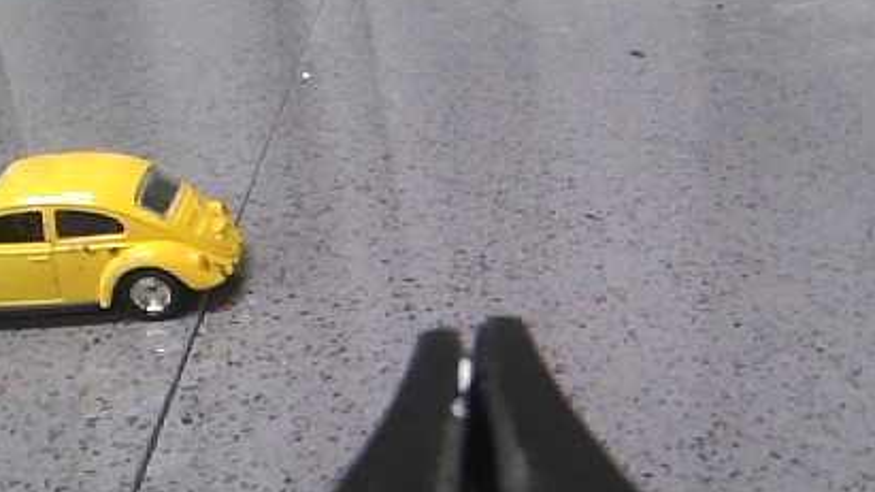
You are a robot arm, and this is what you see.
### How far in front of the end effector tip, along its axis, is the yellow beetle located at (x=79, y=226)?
~17.4 centimeters

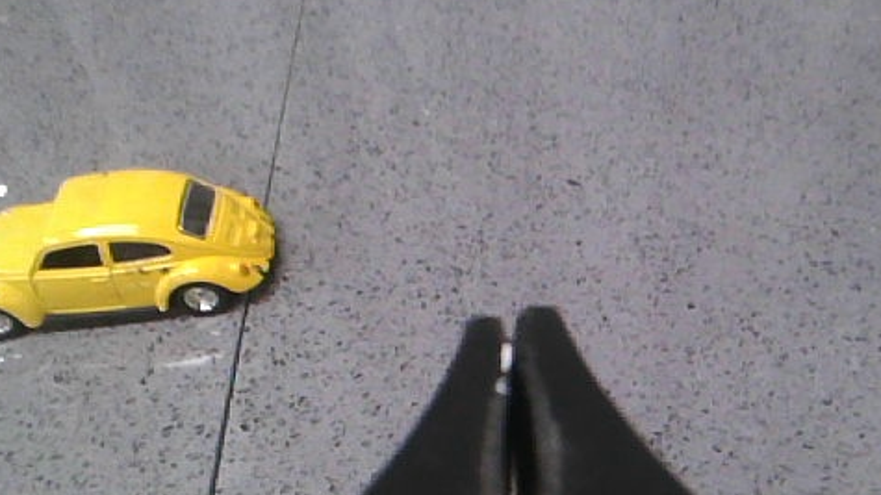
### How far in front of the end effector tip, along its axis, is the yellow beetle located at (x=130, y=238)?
~17.3 centimeters

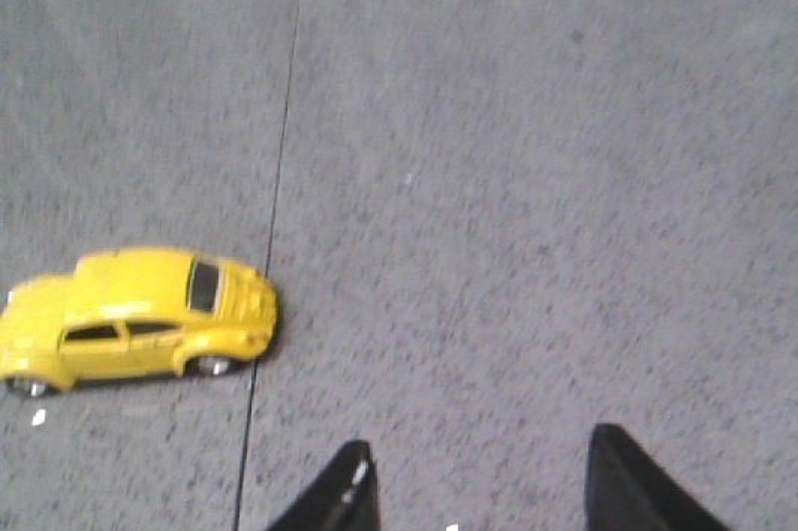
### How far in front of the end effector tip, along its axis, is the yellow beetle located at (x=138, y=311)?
~14.9 centimeters

